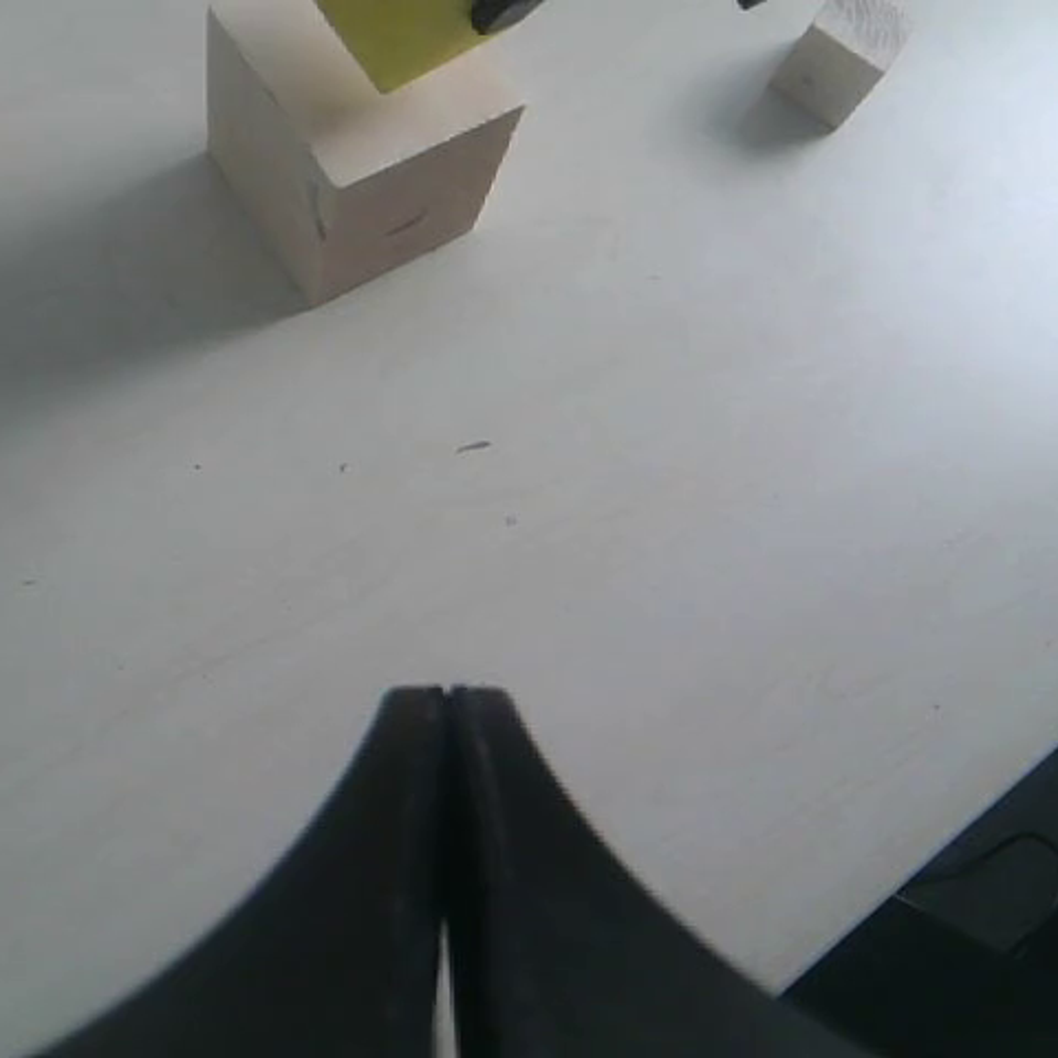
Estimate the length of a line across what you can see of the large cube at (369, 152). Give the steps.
True span ≈ 11.7 cm
Edge pixels: (210, 152), (508, 152)
Apparent span = 508 − 210 = 298 px
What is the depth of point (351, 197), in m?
0.358
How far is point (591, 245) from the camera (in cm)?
45.7
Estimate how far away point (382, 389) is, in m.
0.415
